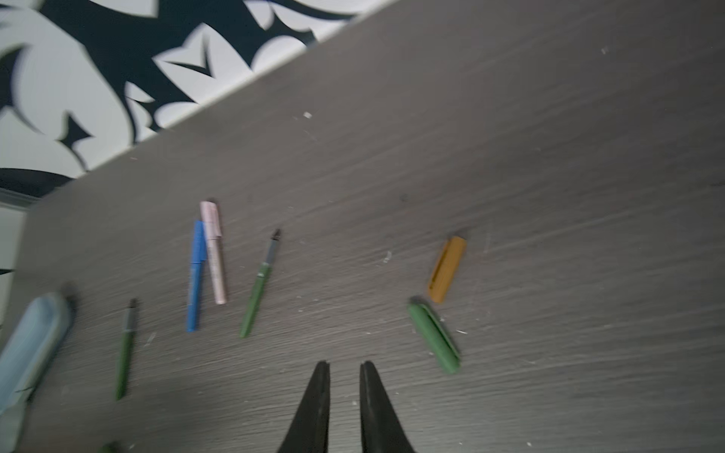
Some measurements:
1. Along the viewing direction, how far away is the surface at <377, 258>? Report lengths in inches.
10.4
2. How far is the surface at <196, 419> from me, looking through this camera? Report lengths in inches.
11.7
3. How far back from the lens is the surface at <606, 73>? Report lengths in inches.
9.0
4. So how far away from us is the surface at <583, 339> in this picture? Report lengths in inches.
7.5
